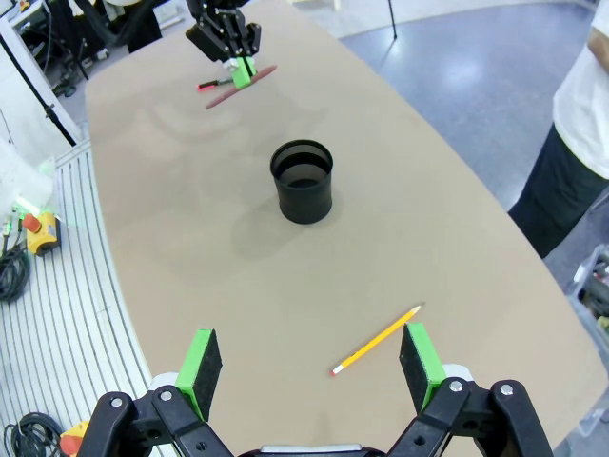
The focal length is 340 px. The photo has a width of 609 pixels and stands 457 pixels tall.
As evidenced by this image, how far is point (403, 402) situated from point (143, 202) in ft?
1.698

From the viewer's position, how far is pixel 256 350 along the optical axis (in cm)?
44.4

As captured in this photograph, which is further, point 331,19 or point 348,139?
point 331,19

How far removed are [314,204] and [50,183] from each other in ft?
2.458

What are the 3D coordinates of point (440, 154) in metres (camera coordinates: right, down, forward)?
(0.235, -0.145, 0.559)

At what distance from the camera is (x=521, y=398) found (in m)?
0.080

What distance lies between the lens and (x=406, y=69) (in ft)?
6.666

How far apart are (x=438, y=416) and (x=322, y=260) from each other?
0.413 metres

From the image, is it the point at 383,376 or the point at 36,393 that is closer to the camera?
the point at 383,376

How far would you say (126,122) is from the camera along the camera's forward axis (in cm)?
64.9

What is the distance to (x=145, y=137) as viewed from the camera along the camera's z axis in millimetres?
622

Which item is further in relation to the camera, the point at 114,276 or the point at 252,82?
the point at 114,276

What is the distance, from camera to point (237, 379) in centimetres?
42.9

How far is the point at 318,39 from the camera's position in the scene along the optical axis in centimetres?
72.1

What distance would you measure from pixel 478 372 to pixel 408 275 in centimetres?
17.2

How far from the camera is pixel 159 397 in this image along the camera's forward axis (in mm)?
92

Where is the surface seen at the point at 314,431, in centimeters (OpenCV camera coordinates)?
(1.3, 24.7, 39.4)

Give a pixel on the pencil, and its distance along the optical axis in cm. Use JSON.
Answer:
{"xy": [378, 339], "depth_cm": 43.4}
